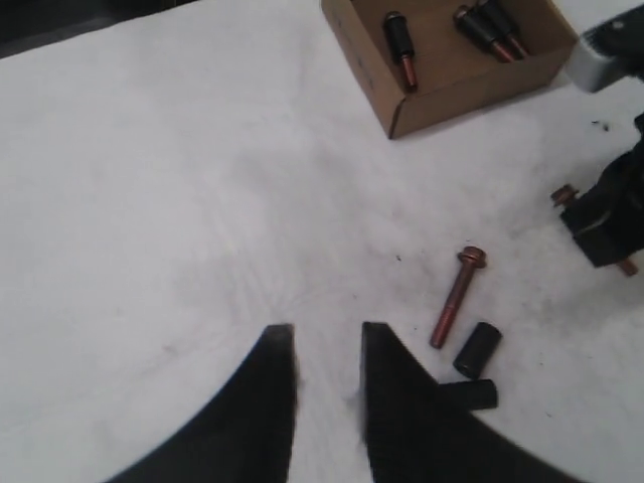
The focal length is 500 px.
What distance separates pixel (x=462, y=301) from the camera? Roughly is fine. 33cm
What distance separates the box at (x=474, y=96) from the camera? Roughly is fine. 37cm
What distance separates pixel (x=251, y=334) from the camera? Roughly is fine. 32cm
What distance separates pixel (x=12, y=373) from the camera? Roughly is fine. 31cm
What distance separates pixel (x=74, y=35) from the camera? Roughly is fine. 42cm
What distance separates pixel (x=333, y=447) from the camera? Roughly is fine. 30cm
